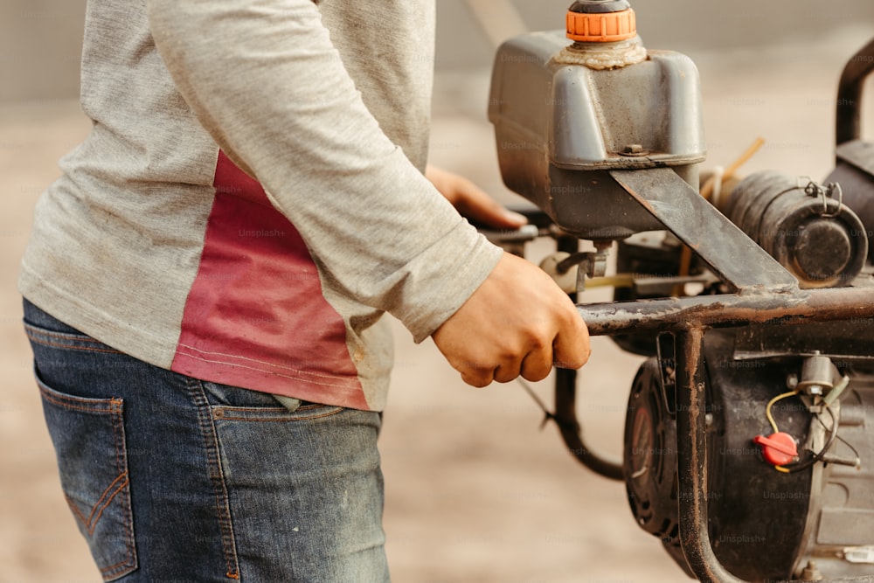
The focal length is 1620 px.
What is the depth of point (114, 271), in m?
1.293
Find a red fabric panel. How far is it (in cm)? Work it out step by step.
Location: (261, 304)
Opposite edges: (219, 152), (301, 399)
Span in pixels = √((301 - 219)² + (399 - 152)²) = 260 px
Physical span ≈ 20.4 cm
Depth = focal length · physical span / span in pixels = 1620 · 20.4 / 260 = 127.1 cm
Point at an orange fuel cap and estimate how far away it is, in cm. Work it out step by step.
Location: (601, 26)
Opposite edges: (567, 28), (636, 25)
Span in pixels = √((636 - 567)² + (28 - 25)²) = 69 px
Physical span ≈ 5.4 cm
Depth = focal length · physical span / span in pixels = 1620 · 5.4 / 69 = 126.8 cm
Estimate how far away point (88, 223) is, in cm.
130.9
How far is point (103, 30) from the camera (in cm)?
126.5
